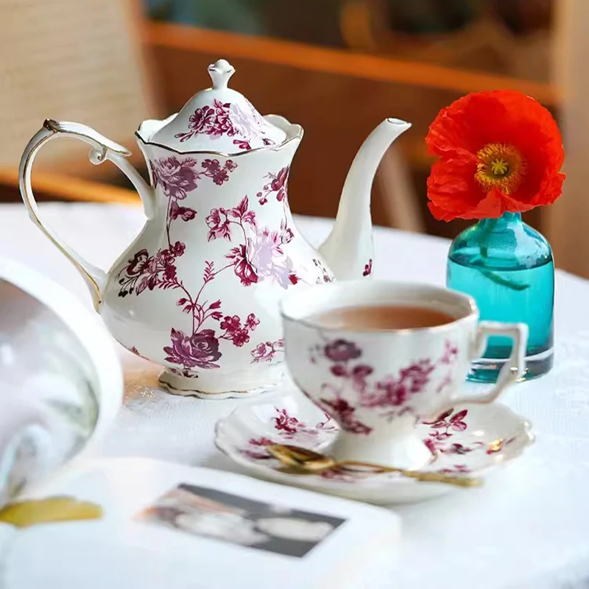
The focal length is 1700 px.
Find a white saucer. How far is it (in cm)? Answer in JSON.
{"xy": [316, 432], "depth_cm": 89.6}
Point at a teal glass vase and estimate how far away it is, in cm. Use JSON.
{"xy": [506, 288], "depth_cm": 99.2}
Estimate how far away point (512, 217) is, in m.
0.992
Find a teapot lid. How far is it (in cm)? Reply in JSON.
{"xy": [218, 120], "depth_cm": 95.8}
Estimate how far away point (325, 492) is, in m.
0.828
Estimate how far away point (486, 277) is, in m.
0.994
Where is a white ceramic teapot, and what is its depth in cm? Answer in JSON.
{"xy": [217, 239], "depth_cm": 95.8}
